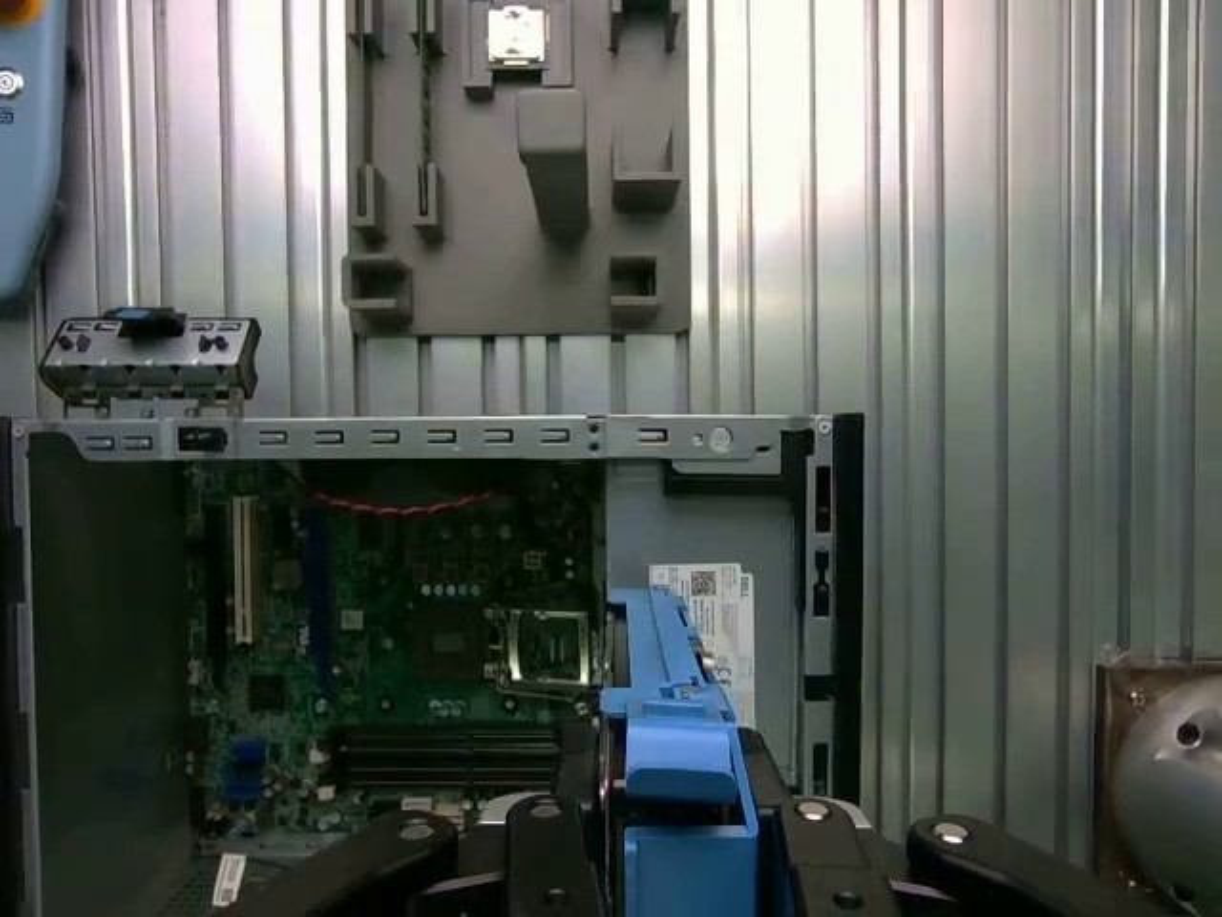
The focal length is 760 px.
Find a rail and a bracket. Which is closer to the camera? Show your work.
Rail: at (667, 707), depth ≈ 14.3 cm
Bracket: at (149, 360), depth ≈ 32.9 cm
Comparison: 14.3 < 32.9
Closer to the camera: rail
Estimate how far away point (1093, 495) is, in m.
0.466
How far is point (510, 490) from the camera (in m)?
0.448
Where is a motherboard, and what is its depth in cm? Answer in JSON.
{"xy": [422, 610], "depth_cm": 45.0}
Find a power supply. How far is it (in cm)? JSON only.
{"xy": [718, 610], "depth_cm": 31.0}
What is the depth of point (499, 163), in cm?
45.1
